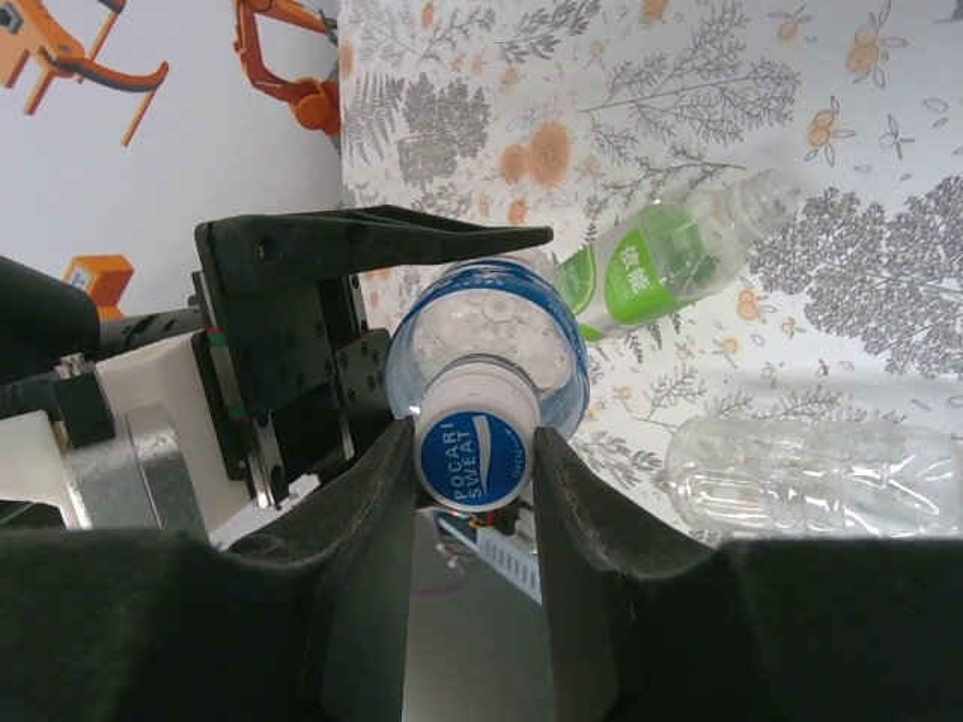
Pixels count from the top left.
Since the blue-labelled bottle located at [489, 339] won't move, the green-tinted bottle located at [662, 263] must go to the left in the image to meet it.
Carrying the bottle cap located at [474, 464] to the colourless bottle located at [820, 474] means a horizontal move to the right in the frame.
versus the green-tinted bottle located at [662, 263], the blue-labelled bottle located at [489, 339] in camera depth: closer
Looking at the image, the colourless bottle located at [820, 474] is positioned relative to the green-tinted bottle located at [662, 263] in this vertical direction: down.
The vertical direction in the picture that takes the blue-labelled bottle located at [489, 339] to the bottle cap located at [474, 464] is down.
